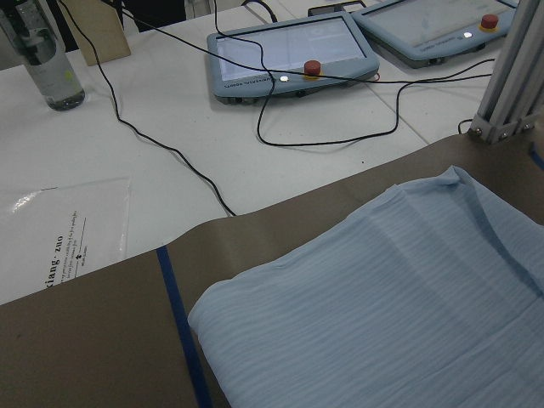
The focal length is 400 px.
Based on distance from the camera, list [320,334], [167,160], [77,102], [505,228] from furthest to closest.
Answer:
1. [77,102]
2. [167,160]
3. [505,228]
4. [320,334]

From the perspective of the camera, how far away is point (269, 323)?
31.6 cm

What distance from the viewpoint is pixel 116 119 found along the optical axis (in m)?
0.701

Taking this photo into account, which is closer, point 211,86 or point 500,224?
point 500,224

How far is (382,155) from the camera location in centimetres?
59.4

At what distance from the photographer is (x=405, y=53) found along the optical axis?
0.718 meters

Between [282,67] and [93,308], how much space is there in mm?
525

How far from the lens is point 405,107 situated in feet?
2.173

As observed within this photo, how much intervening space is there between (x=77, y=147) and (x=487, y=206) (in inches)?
23.93

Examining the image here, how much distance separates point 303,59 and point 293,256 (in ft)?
1.563

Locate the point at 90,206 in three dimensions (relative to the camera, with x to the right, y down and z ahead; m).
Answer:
(-0.261, 0.001, 0.568)

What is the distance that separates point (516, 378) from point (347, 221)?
0.589 ft

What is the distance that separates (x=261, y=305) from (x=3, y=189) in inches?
19.76

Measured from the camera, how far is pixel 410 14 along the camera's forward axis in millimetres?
798

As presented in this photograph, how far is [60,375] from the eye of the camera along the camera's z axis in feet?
1.025

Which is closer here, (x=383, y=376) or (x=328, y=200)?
(x=383, y=376)

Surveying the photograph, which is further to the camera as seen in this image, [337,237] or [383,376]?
[337,237]

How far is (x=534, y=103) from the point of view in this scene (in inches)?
16.57

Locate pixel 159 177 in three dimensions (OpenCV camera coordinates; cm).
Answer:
(-17.1, -4.4, 59.9)

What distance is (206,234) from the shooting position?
38.3 centimetres

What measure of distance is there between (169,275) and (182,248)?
0.096ft

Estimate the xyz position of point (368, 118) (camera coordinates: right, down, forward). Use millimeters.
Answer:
(158, -144, 651)

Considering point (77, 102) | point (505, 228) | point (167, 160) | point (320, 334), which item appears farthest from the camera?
point (77, 102)
